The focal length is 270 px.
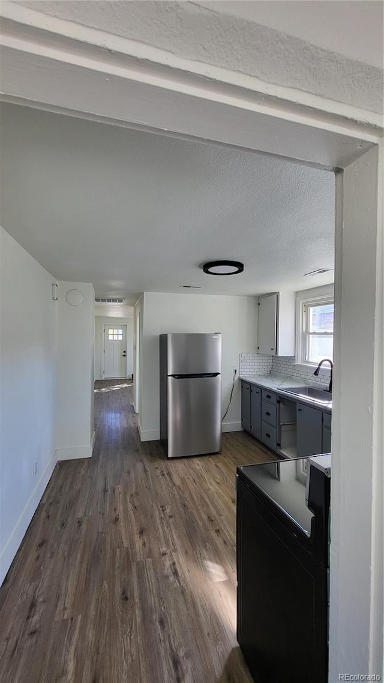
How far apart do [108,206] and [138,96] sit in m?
0.99

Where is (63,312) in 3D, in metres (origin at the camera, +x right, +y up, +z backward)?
(-1.59, 0.36, -3.33)

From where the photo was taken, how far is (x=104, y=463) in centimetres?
335

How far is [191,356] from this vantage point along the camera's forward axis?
3516 mm

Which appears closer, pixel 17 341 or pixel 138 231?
pixel 138 231

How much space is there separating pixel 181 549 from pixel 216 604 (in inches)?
18.2

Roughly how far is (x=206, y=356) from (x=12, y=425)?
7.40 feet

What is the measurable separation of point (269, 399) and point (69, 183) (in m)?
3.29

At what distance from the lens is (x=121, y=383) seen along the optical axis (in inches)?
337

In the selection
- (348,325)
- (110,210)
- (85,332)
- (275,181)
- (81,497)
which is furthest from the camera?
(85,332)

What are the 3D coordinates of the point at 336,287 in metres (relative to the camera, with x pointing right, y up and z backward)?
(0.34, 0.13, -0.63)

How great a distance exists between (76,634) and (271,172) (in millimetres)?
2391

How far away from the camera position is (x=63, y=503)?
8.30 feet

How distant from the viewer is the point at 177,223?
4.99ft

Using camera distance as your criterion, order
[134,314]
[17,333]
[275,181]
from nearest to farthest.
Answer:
[275,181], [17,333], [134,314]

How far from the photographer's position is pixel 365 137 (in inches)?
20.1

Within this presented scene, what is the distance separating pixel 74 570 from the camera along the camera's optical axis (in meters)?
1.80

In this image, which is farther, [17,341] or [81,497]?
[81,497]

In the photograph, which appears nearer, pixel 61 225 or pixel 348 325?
pixel 348 325

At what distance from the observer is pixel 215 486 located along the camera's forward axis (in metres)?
2.82

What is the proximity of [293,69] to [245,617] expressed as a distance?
1931 millimetres

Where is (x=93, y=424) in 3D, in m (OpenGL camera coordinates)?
(-1.48, -1.24, -4.07)

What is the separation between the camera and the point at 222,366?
4328mm
